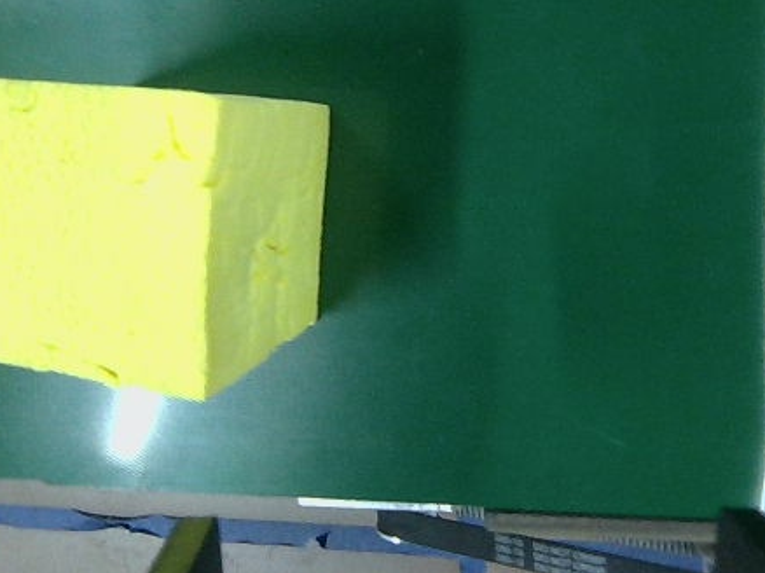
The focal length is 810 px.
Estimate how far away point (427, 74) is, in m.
0.20
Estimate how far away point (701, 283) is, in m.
0.19
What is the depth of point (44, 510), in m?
0.34
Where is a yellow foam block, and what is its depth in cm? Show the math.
Pixel: (145, 220)
Opposite edges: (125, 384), (143, 89)
Span in the image = √((143 - 125)² + (384 - 89)²) = 296 px
Actual span ≈ 5.9 cm
Distance = focal length × actual span / span in the image = 810 × 5.9 / 296 = 16.1 cm
